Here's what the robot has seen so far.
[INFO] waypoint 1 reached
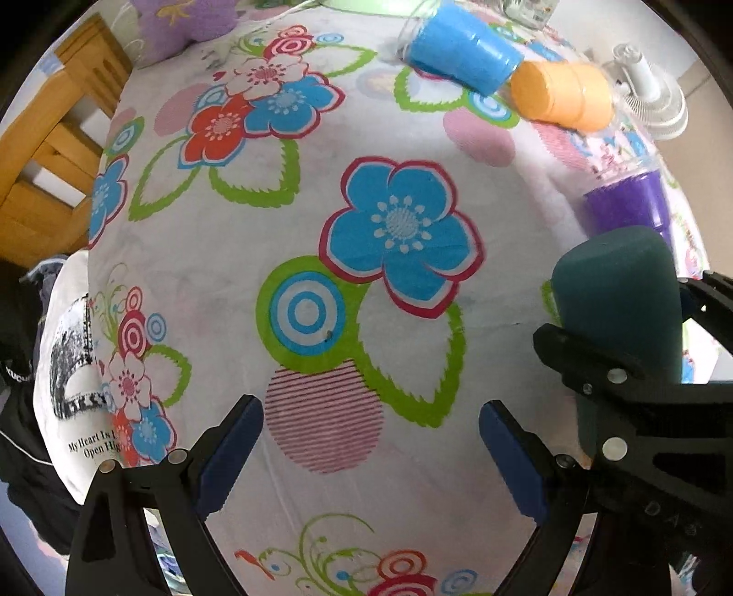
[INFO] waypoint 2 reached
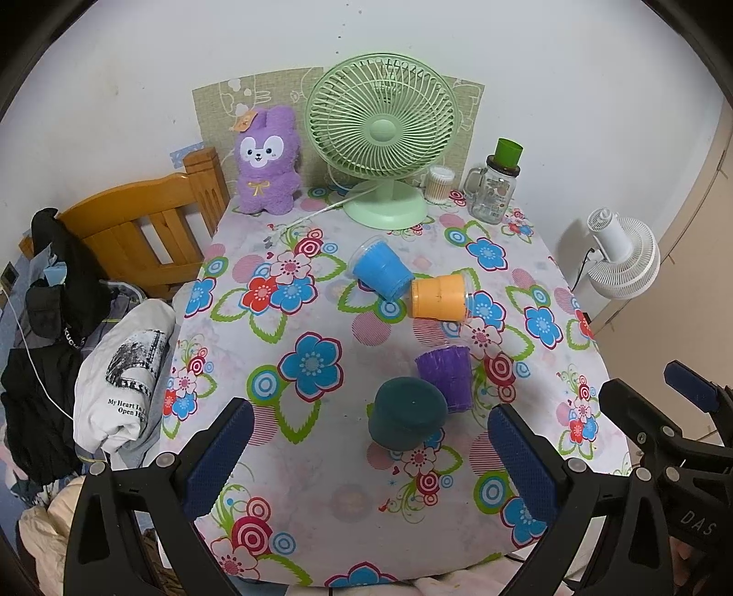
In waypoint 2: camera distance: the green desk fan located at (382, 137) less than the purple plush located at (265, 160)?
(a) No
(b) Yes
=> b
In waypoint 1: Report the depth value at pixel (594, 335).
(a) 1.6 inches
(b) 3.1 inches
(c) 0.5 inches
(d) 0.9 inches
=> b
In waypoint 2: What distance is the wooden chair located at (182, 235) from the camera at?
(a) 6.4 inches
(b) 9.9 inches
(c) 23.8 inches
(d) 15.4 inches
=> c
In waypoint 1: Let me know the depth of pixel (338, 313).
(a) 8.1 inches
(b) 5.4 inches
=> b
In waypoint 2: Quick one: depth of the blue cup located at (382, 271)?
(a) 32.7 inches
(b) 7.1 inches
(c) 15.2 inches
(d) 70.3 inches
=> c
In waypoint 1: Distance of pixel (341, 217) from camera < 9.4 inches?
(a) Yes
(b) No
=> a
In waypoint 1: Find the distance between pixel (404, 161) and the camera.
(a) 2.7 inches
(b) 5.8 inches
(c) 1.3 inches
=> b
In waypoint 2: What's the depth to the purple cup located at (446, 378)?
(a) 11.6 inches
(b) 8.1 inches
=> a
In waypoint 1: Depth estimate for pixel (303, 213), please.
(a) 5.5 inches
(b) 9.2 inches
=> a
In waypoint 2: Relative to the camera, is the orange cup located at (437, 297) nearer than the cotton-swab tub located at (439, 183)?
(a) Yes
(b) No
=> a
